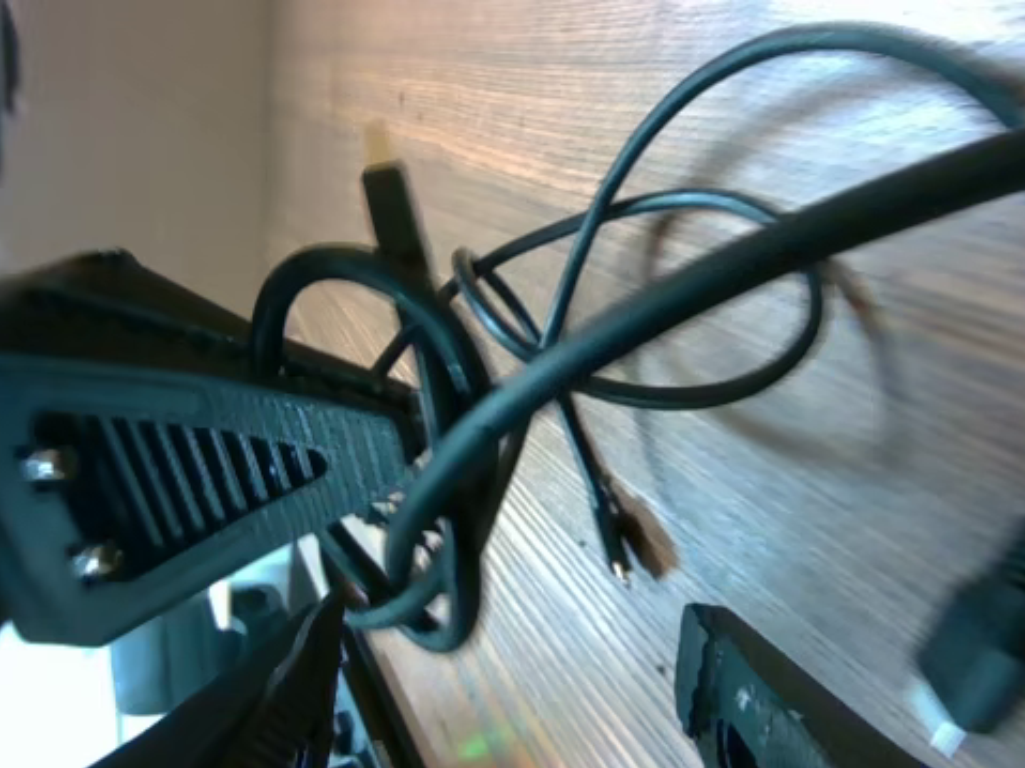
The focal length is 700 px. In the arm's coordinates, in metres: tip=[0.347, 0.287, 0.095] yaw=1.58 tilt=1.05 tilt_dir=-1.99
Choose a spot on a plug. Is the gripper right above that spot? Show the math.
Plug: at (985, 651)
Where the gripper would land: (934, 528)
Gap right in the image ≈ 0.016 m
Gap up in the image ≈ -0.019 m
Image right, in the arm's axes = (cos(yaw), sin(yaw)) = (cos(1.58), sin(1.58)) = (-0.009, 1.000)
Image up, in the arm's axes = (-sin(yaw), cos(yaw)) = (-1.000, -0.009)
Move = gap right × image right + gap up × image up = 0.016 × (-0.009, 1.000) + (-0.019) × (-1.000, -0.009) = (0.019, 0.016) m
Target = tip + move = (0.347, 0.287) + (0.019, 0.016) = (0.366, 0.303) m
Length of the move = √(0.019² + 0.016²) = 0.025 m
Lined up (within 0.02 m)? 0.025 ≥ 0.02, so no
